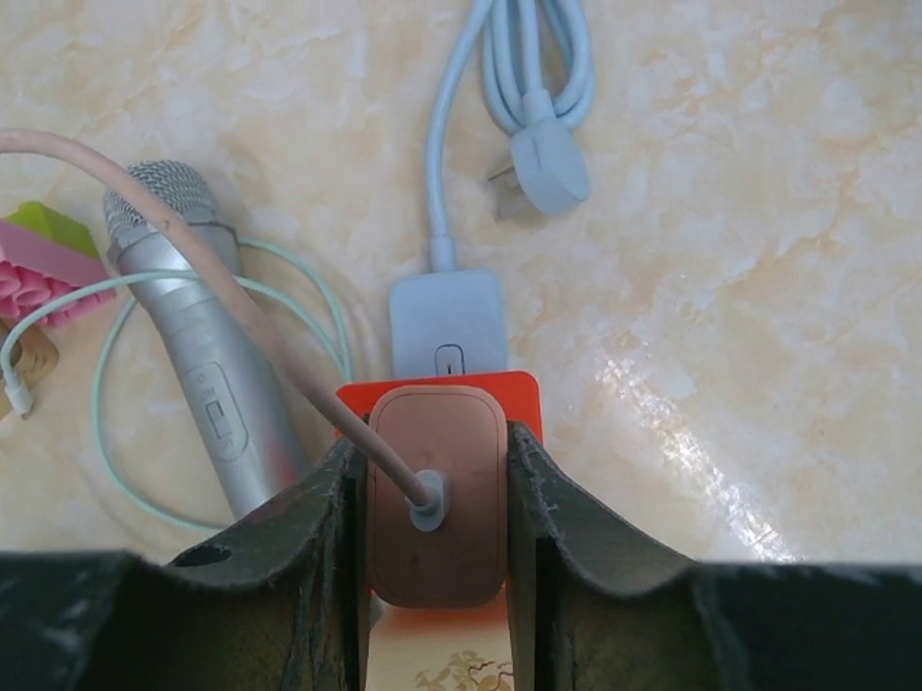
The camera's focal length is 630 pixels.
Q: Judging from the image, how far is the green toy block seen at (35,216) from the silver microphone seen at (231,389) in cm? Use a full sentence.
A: Going straight from the green toy block seen at (35,216) to the silver microphone seen at (231,389) covers 11.4 centimetres.
